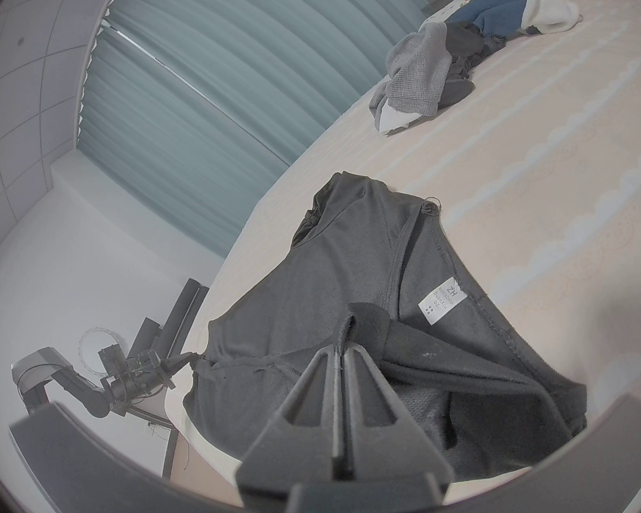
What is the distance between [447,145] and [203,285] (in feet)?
8.515

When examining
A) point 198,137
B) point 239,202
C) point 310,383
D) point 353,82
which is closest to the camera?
point 310,383

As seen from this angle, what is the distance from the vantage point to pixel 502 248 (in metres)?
0.107

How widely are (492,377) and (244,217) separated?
7.325 feet

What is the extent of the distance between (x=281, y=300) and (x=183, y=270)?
7.850ft

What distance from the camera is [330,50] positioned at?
97.7cm

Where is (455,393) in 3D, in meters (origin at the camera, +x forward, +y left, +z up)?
(0.084, -0.069, -0.074)

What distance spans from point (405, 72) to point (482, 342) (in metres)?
0.353

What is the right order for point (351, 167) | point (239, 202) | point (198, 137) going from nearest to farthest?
point (351, 167)
point (198, 137)
point (239, 202)

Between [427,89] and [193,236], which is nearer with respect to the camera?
[427,89]

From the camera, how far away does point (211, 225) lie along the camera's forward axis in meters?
2.191

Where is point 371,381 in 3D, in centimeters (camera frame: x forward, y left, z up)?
(6.5, -1.7, -4.4)

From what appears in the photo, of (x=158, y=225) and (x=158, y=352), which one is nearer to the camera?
(x=158, y=352)

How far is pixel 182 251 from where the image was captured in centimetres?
221.0

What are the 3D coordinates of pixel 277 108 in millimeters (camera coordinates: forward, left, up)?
(1295, 336, 1081)

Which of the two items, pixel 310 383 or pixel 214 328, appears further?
pixel 214 328

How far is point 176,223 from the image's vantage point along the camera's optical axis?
2165 mm

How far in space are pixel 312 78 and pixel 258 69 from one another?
15.49 inches

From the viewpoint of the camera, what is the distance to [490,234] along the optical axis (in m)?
0.118

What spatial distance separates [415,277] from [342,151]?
47.9cm

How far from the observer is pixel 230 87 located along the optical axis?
3.844 ft

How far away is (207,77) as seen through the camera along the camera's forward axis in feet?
3.610

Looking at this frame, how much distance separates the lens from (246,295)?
44.7 cm
